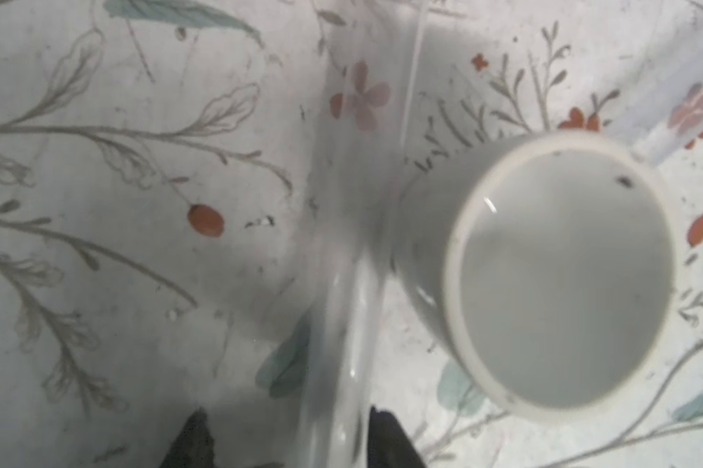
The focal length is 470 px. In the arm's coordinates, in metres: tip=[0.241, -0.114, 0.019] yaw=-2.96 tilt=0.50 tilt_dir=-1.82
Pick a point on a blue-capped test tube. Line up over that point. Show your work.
Blue-capped test tube: pixel (374, 46)
Going straight down, the gripper lands at: (274, 417)
Error right in the image ≈ 0.022 m
Error up in the image ≈ 0.076 m
Image right, in the arm's axes = (cos(yaw), sin(yaw)) = (cos(-2.96), sin(-2.96)) = (-0.984, -0.181)
Image up, in the arm's axes = (-sin(yaw), cos(yaw)) = (0.181, -0.984)
Move = error right · image right + error up · image up = 0.022 · (-0.984, -0.181) + 0.076 · (0.181, -0.984) = (-0.008, -0.079) m
Goal = tip + move = (0.241, -0.114) + (-0.008, -0.079) = (0.233, -0.193) m
Distance to move = √((-0.008)² + (-0.079)²) = 0.079 m
Lined up before the move (within 0.02 m)? 0.079 ≥ 0.02, so no
